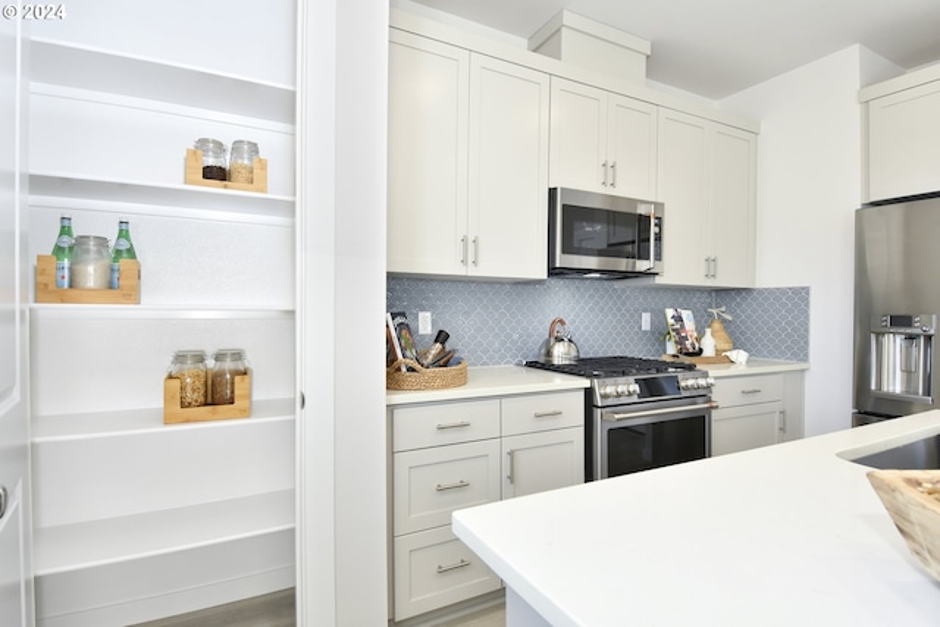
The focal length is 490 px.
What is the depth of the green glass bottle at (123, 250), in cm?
162.1
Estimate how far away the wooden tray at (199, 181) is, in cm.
168.1
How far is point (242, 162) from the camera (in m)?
1.771
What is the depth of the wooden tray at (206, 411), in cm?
164.7
